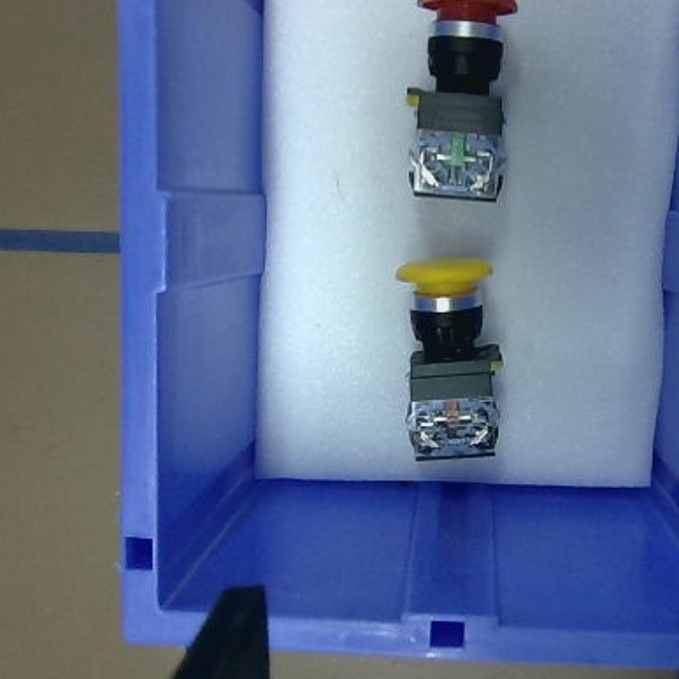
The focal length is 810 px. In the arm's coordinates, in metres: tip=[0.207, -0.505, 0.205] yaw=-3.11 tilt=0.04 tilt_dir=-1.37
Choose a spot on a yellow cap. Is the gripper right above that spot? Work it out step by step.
Yellow cap: at (444, 276)
Going straight down, the gripper lands at: (496, 425)
Offset right in the picture ~ -0.020 m
Offset up in the picture ~ 0.060 m
Picture right, in the arm's axes = (cos(yaw), sin(yaw)) = (cos(-3.11), sin(-3.11)) = (-1.000, -0.032)
Picture up, in the arm's axes = (-sin(yaw), cos(yaw)) = (0.032, -1.000)
Move = offset right * picture right + offset up * picture up = -0.020 * (-1.000, -0.032) + 0.060 * (0.032, -1.000) = (0.022, -0.059) m
Target = tip + move = (0.207, -0.505) + (0.022, -0.059) = (0.229, -0.564) m
Distance to move = sqrt(0.022**2 + (-0.059)**2) = 0.063 m
Lined up (within 0.02 m)? 0.063 >= 0.02, so no
